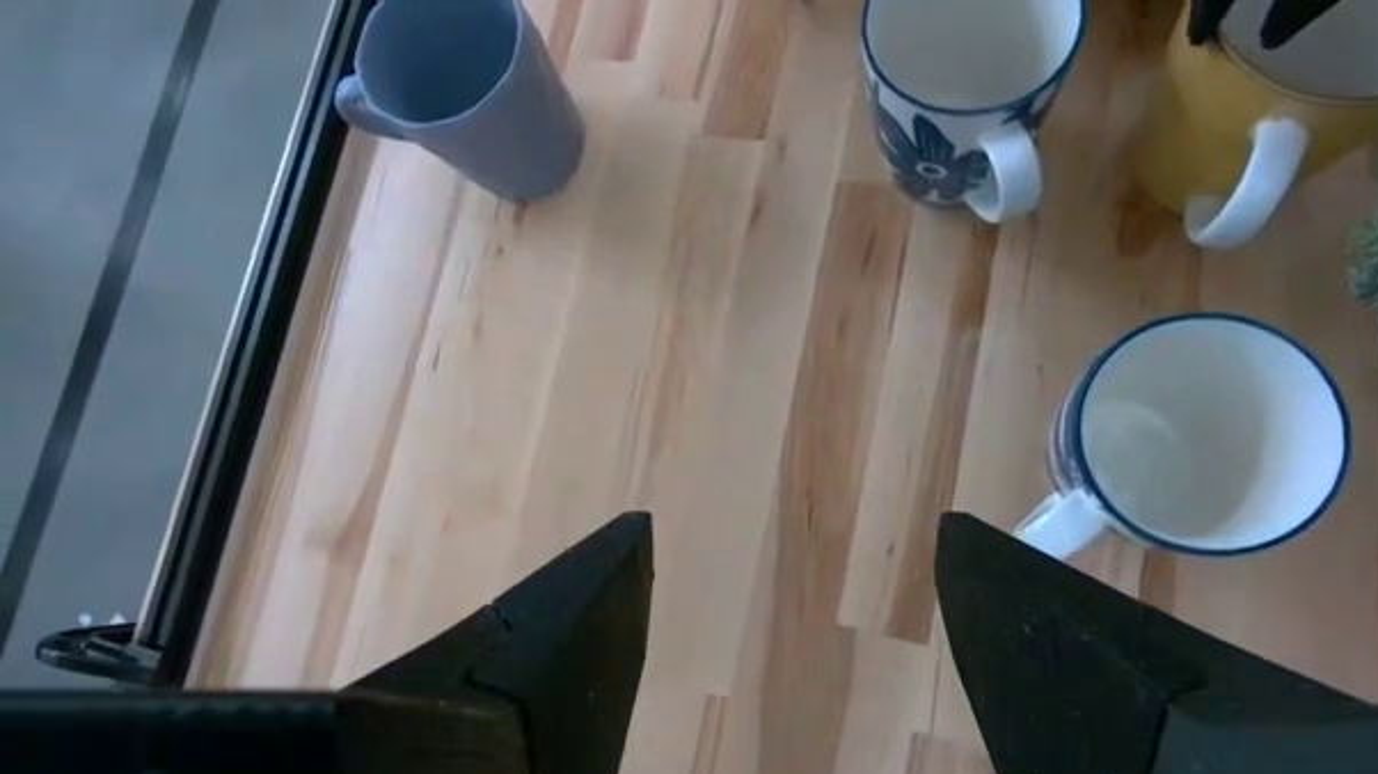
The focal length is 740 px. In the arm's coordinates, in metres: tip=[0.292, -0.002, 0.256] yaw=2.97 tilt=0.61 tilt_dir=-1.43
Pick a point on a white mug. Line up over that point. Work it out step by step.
White mug: pixel (1198, 443)
Where the gripper would land: (875, 579)
Offset right in the picture ~ 0.146 m
Offset up in the picture ~ 0.059 m
Picture right, in the arm's axes = (cos(yaw), sin(yaw)) = (cos(2.97), sin(2.97)) = (-0.985, 0.171)
Picture up, in the arm's axes = (-sin(yaw), cos(yaw)) = (-0.171, -0.985)
Move = offset right * picture right + offset up * picture up = 0.146 * (-0.985, 0.171) + 0.059 * (-0.171, -0.985) = (-0.154, -0.033) m
Target = tip + move = (0.292, -0.002) + (-0.154, -0.033) = (0.138, -0.035) m
Length of the move = sqrt((-0.154)**2 + (-0.033)**2) = 0.157 m
Already lined up (within 0.02 m)? 0.157 >= 0.02, so no
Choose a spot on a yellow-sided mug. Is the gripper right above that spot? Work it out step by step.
Yellow-sided mug: pixel (1260, 115)
Where the gripper would land: (875, 579)
Offset right in the picture ~ 0.150 m
Offset up in the picture ~ 0.164 m
Picture right, in the arm's axes = (cos(yaw), sin(yaw)) = (cos(2.97), sin(2.97)) = (-0.985, 0.171)
Picture up, in the arm's axes = (-sin(yaw), cos(yaw)) = (-0.171, -0.985)
Move = offset right * picture right + offset up * picture up = 0.150 * (-0.985, 0.171) + 0.164 * (-0.171, -0.985) = (-0.176, -0.136) m
Target = tip + move = (0.292, -0.002) + (-0.176, -0.136) = (0.116, -0.138) m
Length of the move = sqrt((-0.176)**2 + (-0.136)**2) = 0.222 m
Lined up (within 0.02 m)? 0.222 >= 0.02, so no
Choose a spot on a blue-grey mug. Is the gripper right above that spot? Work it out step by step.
Blue-grey mug: pixel (454, 88)
Where the gripper would land: (875, 579)
Offset right in the picture ~ -0.211 m
Offset up in the picture ~ 0.260 m
Picture right, in the arm's axes = (cos(yaw), sin(yaw)) = (cos(2.97), sin(2.97)) = (-0.985, 0.171)
Picture up, in the arm's axes = (-sin(yaw), cos(yaw)) = (-0.171, -0.985)
Move = offset right * picture right + offset up * picture up = -0.211 * (-0.985, 0.171) + 0.260 * (-0.171, -0.985) = (0.163, -0.292) m
Target = tip + move = (0.292, -0.002) + (0.163, -0.292) = (0.455, -0.294) m
Length of the move = sqrt(0.163**2 + (-0.292)**2) = 0.334 m
Lined up (within 0.02 m)? 0.334 >= 0.02, so no
